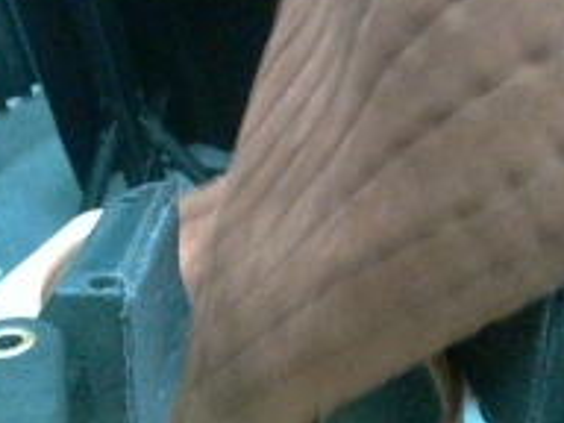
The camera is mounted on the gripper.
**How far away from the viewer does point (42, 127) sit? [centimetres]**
The estimated depth of point (42, 127) from the camera is 236.4 centimetres.

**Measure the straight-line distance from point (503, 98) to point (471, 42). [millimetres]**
The 3D distance between point (503, 98) and point (471, 42) comes to 8 millimetres.

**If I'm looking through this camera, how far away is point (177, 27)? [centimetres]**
Point (177, 27) is at a depth of 152.3 centimetres.

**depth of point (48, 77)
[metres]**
Point (48, 77) has a depth from the camera of 1.448 metres.

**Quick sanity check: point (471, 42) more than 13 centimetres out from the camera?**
No.

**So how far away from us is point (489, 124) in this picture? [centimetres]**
Point (489, 124) appears at a camera distance of 8.2 centimetres.

